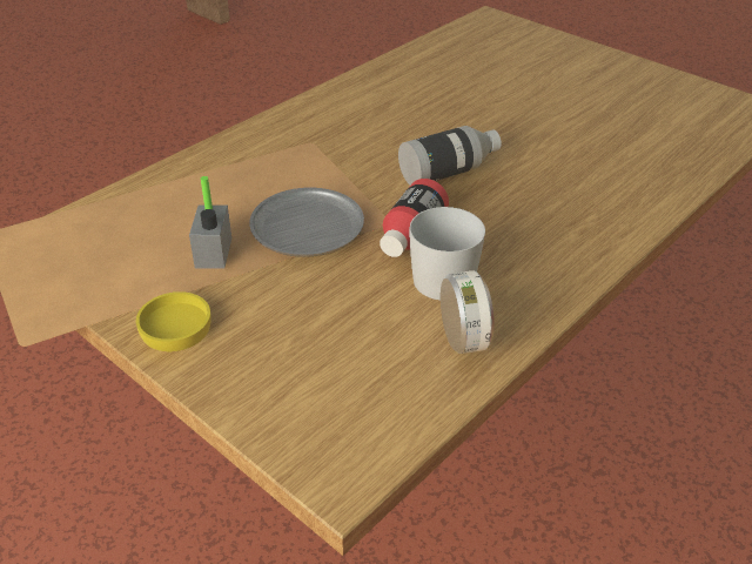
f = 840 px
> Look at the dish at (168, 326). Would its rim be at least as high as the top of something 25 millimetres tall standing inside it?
No.
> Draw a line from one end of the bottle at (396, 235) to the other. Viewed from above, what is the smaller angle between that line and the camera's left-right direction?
Approx. 64 deg.
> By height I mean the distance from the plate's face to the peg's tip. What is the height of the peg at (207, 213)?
Approx. 17 millimetres.
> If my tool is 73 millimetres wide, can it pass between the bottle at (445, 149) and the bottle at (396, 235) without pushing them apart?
No.
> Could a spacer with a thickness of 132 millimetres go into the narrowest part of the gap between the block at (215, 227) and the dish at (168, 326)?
No.
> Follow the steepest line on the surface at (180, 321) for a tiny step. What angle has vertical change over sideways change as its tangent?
Approx. 0 deg.
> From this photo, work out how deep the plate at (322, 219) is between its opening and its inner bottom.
Approx. 10 millimetres.
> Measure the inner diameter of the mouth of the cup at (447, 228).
Approx. 82 millimetres.
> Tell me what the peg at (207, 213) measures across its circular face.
Approx. 18 millimetres.
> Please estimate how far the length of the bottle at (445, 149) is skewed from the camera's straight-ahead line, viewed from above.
Approx. 62 deg.
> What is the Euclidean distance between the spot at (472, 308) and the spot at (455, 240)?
Approx. 171 millimetres.
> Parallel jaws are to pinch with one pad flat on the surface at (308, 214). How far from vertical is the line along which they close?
Approx. 0 deg.
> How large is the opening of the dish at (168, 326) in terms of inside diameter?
Approx. 73 millimetres.
